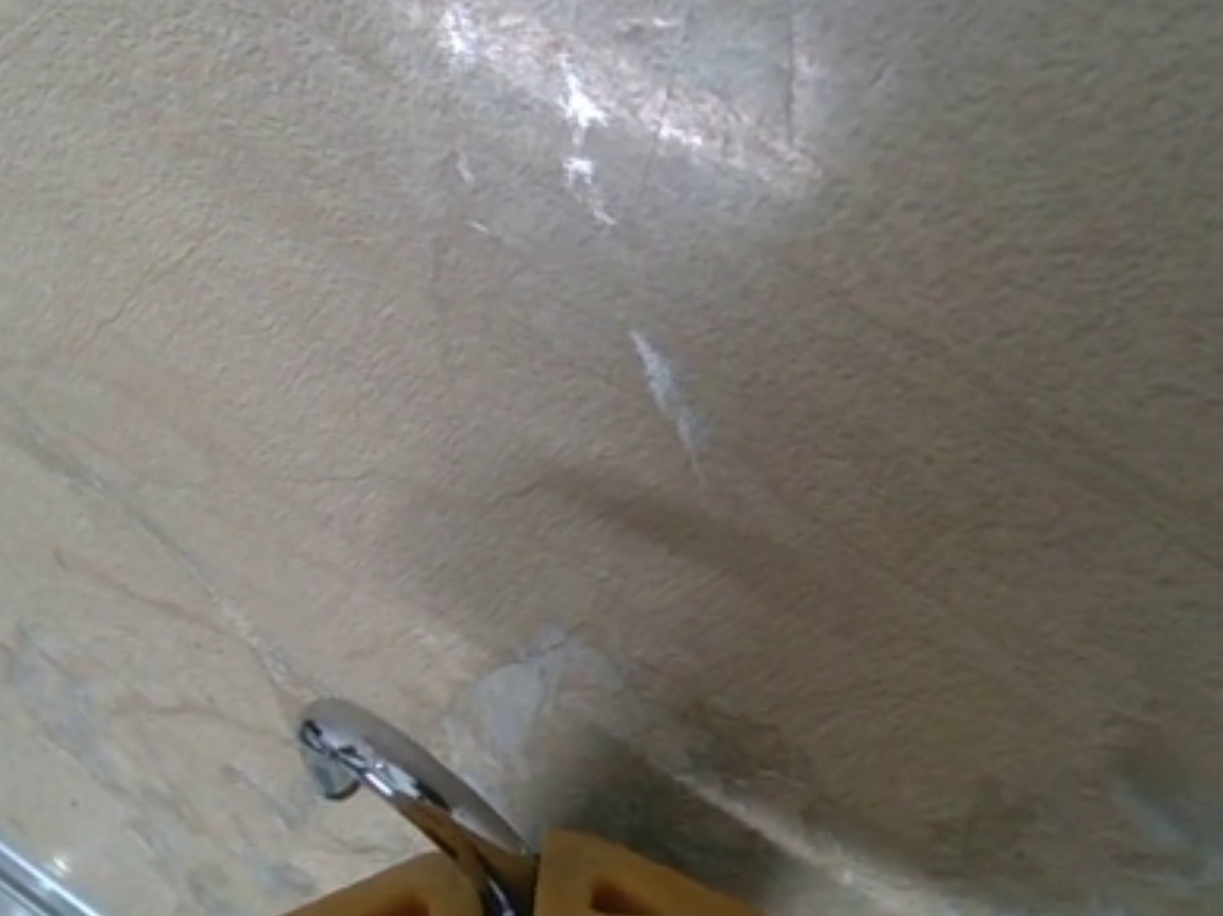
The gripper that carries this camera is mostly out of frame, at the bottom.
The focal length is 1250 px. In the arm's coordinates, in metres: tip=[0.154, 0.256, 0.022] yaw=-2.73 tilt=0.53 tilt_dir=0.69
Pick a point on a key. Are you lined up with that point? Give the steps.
Key: at (383, 762)
Spot straight below the gripper: (610, 762)
Offset right in the picture ≈ -0.010 m
Offset up in the picture ≈ 0.012 m
Picture right, in the arm's axes = (cos(yaw), sin(yaw)) = (cos(-2.73), sin(-2.73)) = (-0.916, -0.400)
Picture up, in the arm's axes = (-sin(yaw), cos(yaw)) = (0.400, -0.916)
Move = offset right × picture right + offset up × picture up = -0.010 × (-0.916, -0.400) + 0.012 × (0.400, -0.916) = (0.014, -0.007) m
Target = tip + move = (0.154, 0.256) + (0.014, -0.007) = (0.168, 0.249) m
Length of the move = √(0.014² + (-0.007)²) = 0.016 m
Lined up (within 0.02 m)? 0.016 < 0.02, so yes
